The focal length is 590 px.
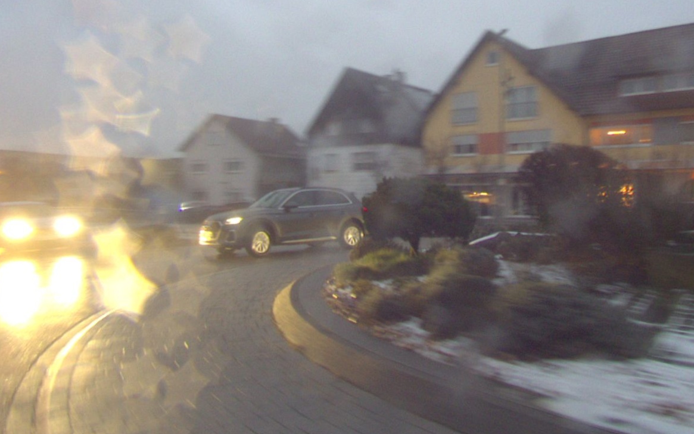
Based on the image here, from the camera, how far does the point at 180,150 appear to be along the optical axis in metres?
59.1

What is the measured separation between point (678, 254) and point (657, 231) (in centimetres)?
49

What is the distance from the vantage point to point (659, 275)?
5.92 metres

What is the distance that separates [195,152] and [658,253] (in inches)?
2193

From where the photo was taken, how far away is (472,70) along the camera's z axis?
39294 mm

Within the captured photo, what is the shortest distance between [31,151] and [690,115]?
7824 centimetres

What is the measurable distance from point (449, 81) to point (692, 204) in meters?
34.6

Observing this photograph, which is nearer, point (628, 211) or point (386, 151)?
point (628, 211)

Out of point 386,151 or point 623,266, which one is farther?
point 386,151

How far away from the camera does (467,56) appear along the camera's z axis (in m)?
38.9

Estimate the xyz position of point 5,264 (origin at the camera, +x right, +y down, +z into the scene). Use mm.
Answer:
(-8688, 1145, 15577)

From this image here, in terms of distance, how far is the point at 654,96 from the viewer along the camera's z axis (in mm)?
32047

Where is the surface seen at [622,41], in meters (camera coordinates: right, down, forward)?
(18.10, -11.20, 37.79)

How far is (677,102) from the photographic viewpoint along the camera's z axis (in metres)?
30.9

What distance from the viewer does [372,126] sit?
46785mm

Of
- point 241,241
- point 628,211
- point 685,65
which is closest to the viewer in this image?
point 628,211

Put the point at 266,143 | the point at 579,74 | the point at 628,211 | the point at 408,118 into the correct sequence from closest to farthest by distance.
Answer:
the point at 628,211
the point at 579,74
the point at 408,118
the point at 266,143

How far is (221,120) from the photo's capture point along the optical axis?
5668 cm

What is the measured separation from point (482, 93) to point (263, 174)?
75.1ft

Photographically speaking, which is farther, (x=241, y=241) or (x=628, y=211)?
(x=241, y=241)

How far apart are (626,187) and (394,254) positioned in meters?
3.53

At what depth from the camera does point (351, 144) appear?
4790 centimetres

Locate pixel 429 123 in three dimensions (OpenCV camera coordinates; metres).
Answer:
(5.82, -6.46, 41.66)
